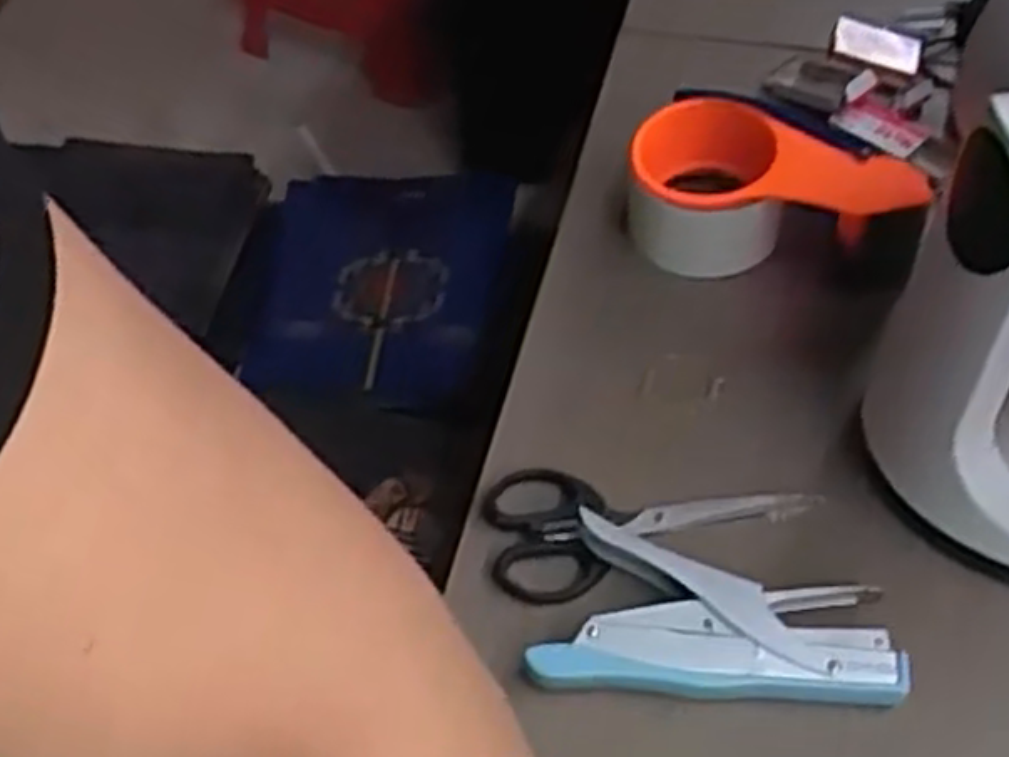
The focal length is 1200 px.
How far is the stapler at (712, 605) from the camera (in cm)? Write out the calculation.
Edge pixels: (521, 656), (909, 669)
Real size ≈ 16.3 cm
Apparent size = √((909 − 521)² + (669 − 656)²) = 388 px
Distance from the camera = focal length × real size / apparent size = 1200 × 16.3 / 388 = 50.4 cm
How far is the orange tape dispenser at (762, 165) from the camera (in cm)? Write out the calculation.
Edge pixels: (627, 190), (933, 190)
Real size ≈ 16.1 cm
Apparent size = 933 − 627 = 306 px
Distance from the camera = focal length × real size / apparent size = 1200 × 16.1 / 306 = 63.1 cm
